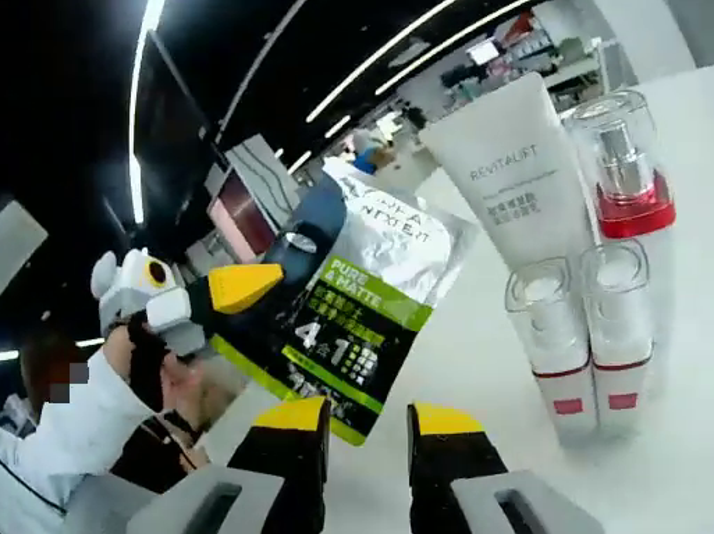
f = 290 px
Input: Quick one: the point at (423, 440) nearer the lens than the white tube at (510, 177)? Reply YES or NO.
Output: YES
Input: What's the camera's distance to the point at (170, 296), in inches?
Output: 6.4 inches
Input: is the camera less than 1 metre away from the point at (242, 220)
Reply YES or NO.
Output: YES
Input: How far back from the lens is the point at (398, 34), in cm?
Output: 351.0 centimetres
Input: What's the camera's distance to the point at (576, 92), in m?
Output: 2.057 metres
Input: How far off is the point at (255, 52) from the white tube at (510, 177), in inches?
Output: 137.3 inches
